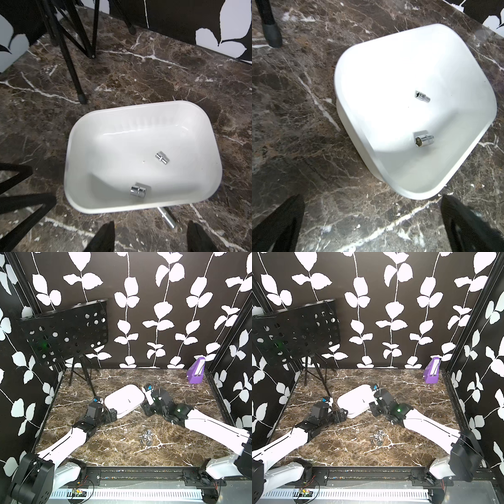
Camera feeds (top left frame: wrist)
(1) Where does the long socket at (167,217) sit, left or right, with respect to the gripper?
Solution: Right.
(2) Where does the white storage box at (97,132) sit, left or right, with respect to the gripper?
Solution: Left.
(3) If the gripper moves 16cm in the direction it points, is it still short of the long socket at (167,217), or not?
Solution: no
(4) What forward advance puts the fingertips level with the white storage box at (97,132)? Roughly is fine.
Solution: About 22cm along the axis.
